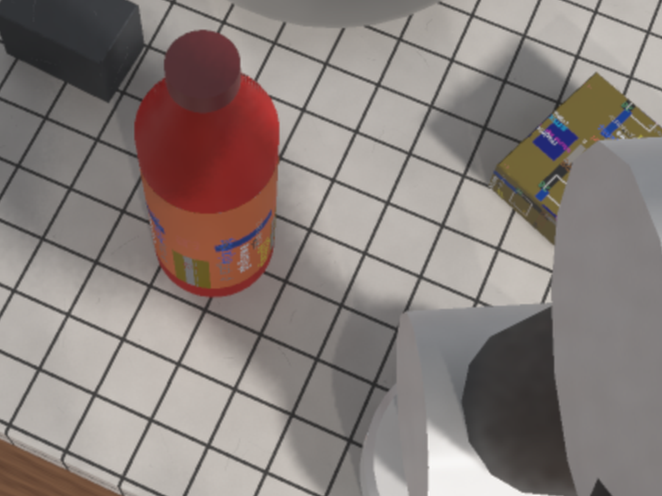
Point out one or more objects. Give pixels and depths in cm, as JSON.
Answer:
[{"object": "box", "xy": [71, 28], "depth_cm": 69.2}, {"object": "bottle", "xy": [209, 167], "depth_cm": 55.5}]

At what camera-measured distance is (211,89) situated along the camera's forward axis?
1.695 feet

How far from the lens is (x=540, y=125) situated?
2.317ft

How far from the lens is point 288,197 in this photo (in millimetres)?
717

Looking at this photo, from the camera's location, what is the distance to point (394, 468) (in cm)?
63.5

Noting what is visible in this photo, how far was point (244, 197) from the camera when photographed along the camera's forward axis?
1.902 feet

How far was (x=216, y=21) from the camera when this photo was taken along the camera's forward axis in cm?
75.1

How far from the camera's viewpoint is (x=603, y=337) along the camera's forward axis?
257 millimetres

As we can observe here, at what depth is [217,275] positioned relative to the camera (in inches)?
26.08
